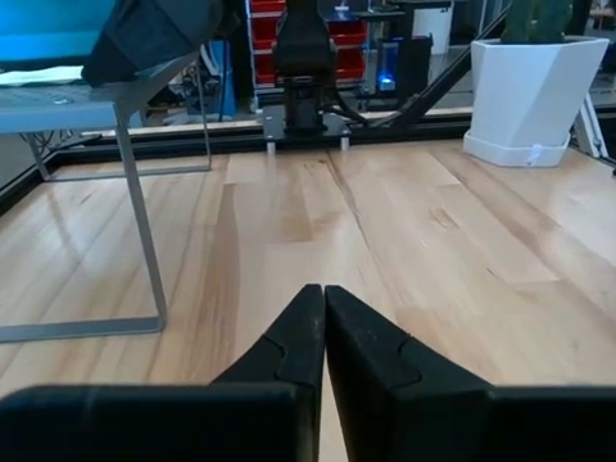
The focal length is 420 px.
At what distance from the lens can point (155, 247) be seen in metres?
0.375

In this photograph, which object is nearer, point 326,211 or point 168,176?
point 326,211

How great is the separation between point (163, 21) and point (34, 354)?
0.222 metres

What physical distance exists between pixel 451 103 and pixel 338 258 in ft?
1.462

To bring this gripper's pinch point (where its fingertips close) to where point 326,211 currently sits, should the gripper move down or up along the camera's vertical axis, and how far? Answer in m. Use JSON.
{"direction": "up", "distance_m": 0.041}

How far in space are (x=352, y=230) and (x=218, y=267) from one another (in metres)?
0.131

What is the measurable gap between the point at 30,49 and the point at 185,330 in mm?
250

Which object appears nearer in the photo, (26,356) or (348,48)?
(26,356)

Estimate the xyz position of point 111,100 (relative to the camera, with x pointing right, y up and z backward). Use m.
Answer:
(-0.103, 0.068, -0.212)

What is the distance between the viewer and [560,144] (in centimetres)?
51.7

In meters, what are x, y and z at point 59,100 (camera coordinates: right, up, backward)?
(-0.134, 0.070, -0.217)

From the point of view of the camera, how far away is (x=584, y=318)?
28.3 cm

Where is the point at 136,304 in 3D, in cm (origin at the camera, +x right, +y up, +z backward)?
(-12.8, -5.5, -30.4)

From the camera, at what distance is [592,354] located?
0.835ft

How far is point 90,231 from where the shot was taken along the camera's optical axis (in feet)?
1.332

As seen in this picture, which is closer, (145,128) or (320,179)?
(320,179)

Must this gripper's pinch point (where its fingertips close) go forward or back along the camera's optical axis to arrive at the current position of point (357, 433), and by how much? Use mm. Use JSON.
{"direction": "back", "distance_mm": 35}

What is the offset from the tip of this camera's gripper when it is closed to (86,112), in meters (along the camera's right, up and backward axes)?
(-0.118, 0.081, -0.097)

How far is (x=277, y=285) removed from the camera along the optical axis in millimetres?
322

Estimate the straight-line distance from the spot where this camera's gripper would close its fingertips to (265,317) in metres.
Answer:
0.186

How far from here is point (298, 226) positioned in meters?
0.404

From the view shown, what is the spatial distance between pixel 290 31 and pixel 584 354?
18.28 inches

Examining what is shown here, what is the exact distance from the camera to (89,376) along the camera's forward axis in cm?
24.3

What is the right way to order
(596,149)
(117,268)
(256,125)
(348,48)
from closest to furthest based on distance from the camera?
(117,268) < (596,149) < (256,125) < (348,48)

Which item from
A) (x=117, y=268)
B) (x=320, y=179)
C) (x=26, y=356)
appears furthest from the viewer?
(x=320, y=179)

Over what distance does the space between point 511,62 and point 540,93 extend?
48mm

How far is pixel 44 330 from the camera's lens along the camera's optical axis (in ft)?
0.912
